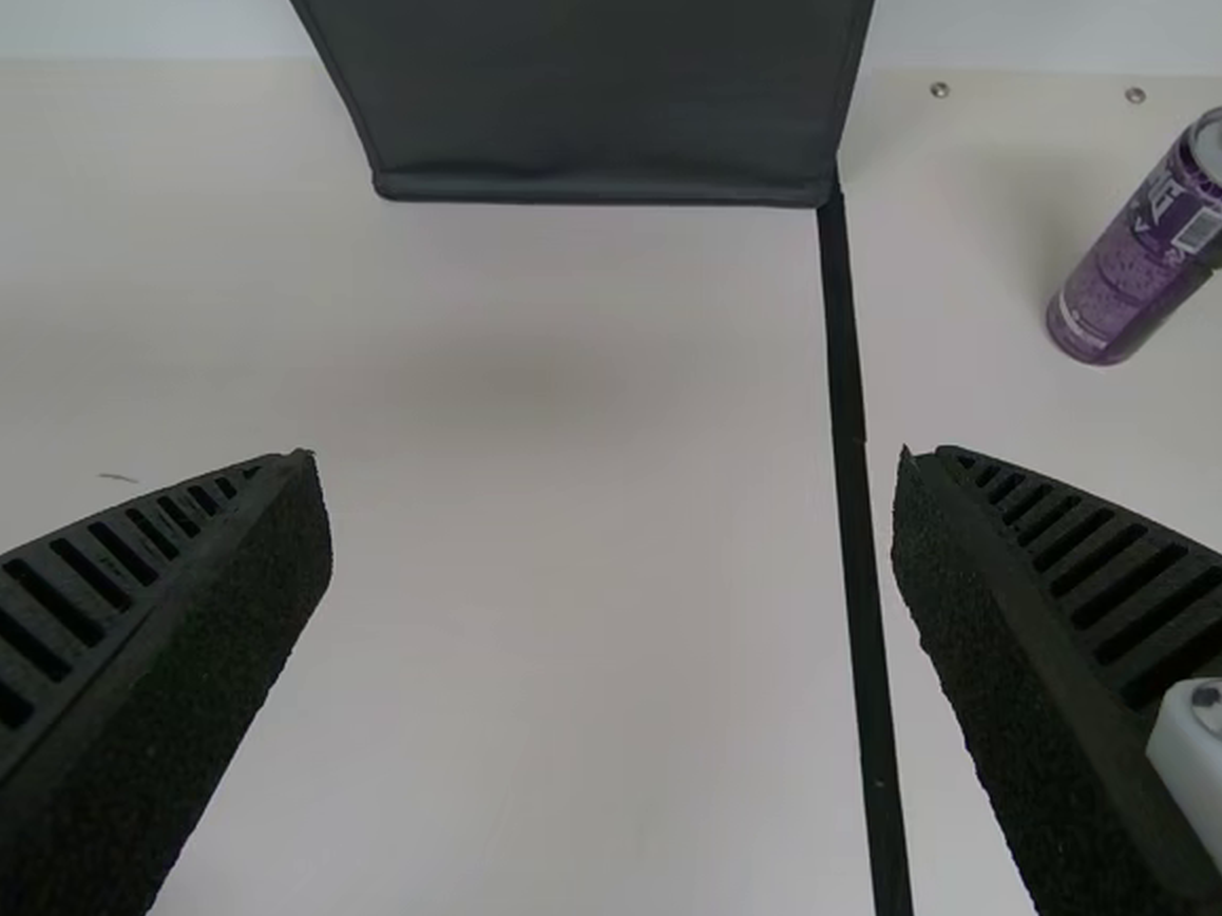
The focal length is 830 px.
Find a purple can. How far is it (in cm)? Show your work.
Location: (1168, 245)
Opposite edges: (1136, 191), (1211, 275)
Apparent size = √((1211 − 1136)² + (275 − 191)²) = 113 px
Physical size ≈ 5.4 cm
Depth = focal length × physical size / apparent size = 830 × 5.4 / 113 = 39.7 cm
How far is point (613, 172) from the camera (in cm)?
52.7
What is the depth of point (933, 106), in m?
0.580
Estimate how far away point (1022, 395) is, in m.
0.485
